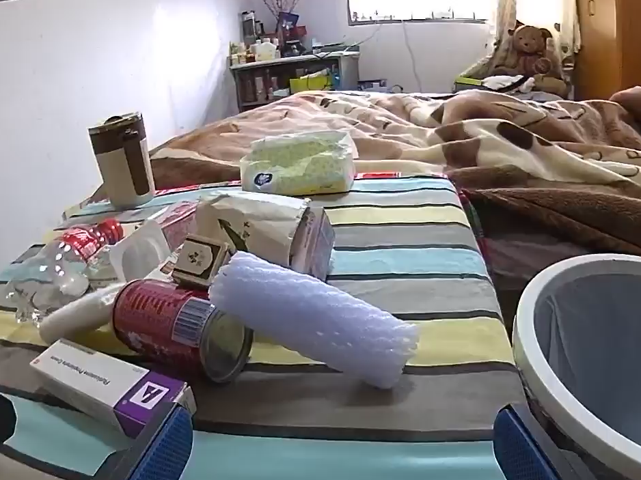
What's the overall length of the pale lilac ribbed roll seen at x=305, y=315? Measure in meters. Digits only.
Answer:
0.108
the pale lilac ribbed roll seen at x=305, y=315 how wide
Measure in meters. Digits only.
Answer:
0.039
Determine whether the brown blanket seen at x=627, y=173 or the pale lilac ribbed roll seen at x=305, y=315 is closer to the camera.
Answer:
pale lilac ribbed roll
